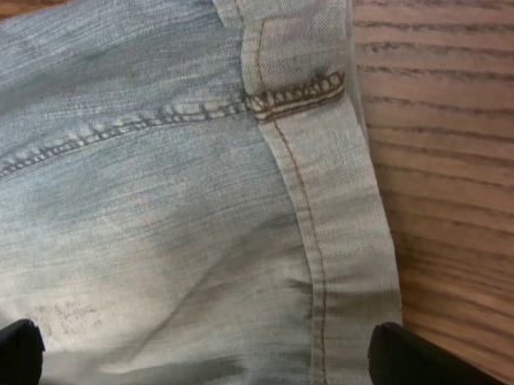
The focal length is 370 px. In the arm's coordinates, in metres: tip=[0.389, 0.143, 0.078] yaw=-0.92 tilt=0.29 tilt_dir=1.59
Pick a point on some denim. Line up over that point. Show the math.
Denim: pixel (82, 194)
Where the gripper would land: (246, 239)
Error right in the picture: about -0.081 m
Error up in the picture: about 0.015 m
Picture right, in the arm's axes = (cos(yaw), sin(yaw)) = (cos(-0.92), sin(-0.92)) = (0.606, -0.796)
Picture up, in the arm's axes = (-sin(yaw), cos(yaw)) = (0.796, 0.606)
Move = error right * picture right + error up * picture up = -0.081 * (0.606, -0.796) + 0.015 * (0.796, 0.606) = (-0.037, 0.074) m
New position = tip + move = (0.389, 0.143) + (-0.037, 0.074) = (0.352, 0.217) m
Distance to move = sqrt((-0.037)^2 + 0.074^2) = 0.083 m
Lined up before moving (within 0.02 m)? 0.083 >= 0.02, so no
